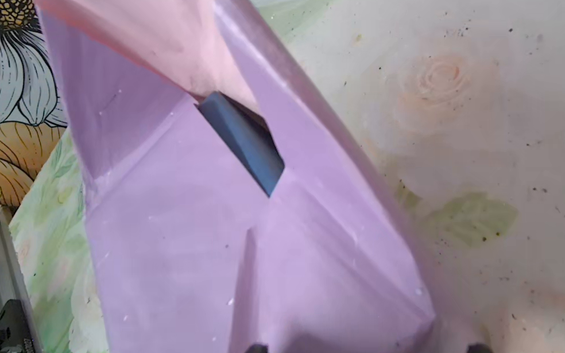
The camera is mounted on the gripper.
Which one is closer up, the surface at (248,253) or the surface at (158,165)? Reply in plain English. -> It's the surface at (248,253).
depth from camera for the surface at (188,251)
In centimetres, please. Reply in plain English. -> 13.8 cm from the camera.
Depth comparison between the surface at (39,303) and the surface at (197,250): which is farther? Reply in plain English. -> The surface at (39,303) is deeper.
